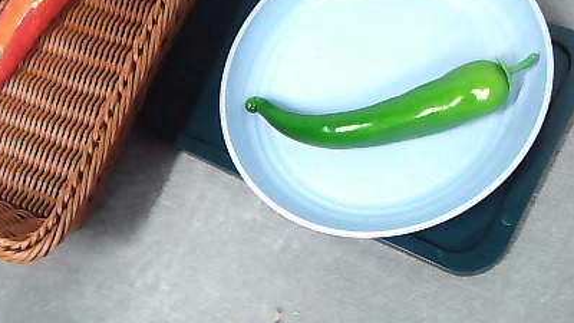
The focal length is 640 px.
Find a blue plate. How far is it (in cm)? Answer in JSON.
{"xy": [383, 12], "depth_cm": 42.4}
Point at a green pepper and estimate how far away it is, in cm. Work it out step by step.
Position in the image: (472, 91)
Edges: (273, 127), (509, 89)
Apparent span = √((509 − 273)² + (127 − 89)²) = 239 px
Real span ≈ 13.9 cm
Distance = focal length × real span / apparent span = 640 × 13.9 / 239 = 37.2 cm
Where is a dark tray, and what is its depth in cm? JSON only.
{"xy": [465, 244], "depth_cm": 37.4}
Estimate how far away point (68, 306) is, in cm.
44.7
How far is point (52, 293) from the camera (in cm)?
45.4
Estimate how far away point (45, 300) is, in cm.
45.4
